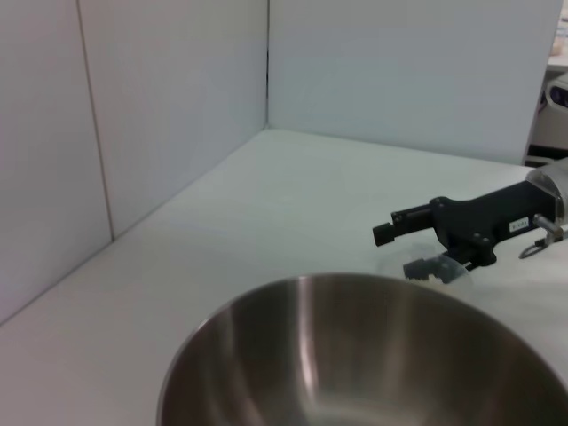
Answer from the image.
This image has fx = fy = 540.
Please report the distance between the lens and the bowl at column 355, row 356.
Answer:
40.7cm or so.
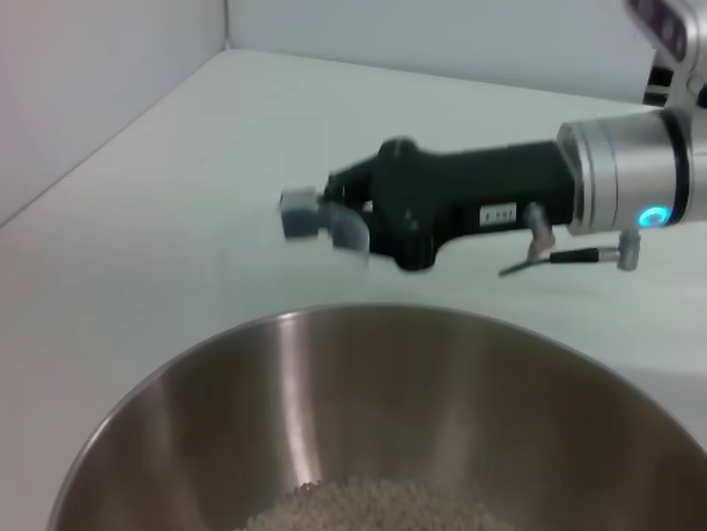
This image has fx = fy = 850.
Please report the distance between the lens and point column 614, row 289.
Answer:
52.5cm or so.
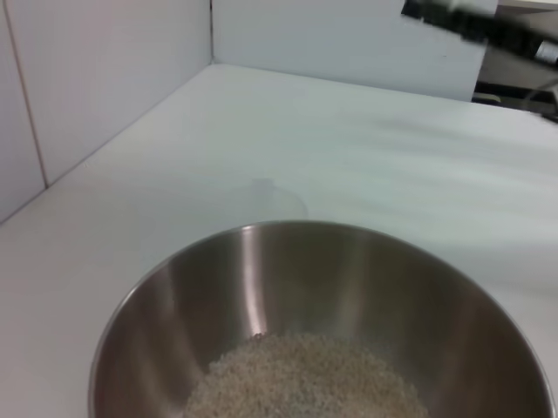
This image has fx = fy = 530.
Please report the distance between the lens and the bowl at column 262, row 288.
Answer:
37.9cm or so.
